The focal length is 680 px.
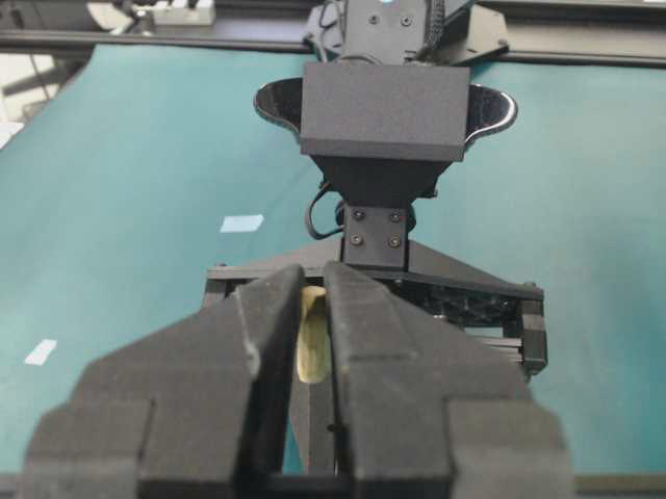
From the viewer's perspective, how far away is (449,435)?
78 millimetres

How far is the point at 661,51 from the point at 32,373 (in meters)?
0.656

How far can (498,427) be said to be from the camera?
0.078 m

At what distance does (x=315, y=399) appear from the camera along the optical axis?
27.9cm

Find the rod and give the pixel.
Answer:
(313,347)

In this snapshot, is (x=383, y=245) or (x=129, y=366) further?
(x=383, y=245)

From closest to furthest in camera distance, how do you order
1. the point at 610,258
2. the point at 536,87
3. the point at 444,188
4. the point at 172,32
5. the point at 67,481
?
the point at 67,481, the point at 610,258, the point at 444,188, the point at 536,87, the point at 172,32

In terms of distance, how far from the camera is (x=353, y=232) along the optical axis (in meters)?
0.282

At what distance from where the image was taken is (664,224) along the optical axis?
17.79 inches

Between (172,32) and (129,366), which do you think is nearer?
(129,366)

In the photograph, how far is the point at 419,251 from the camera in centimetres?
28.7

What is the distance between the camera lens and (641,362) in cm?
35.4

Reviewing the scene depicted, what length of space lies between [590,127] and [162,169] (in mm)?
349

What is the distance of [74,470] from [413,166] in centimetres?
17.7

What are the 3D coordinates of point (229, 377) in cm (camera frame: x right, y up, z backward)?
(-1.3, -1.5, -8.8)

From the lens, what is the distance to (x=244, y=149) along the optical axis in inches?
21.13

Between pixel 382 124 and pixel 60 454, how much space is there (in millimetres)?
161

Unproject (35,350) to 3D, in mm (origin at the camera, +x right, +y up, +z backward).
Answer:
(-158, -50, -365)
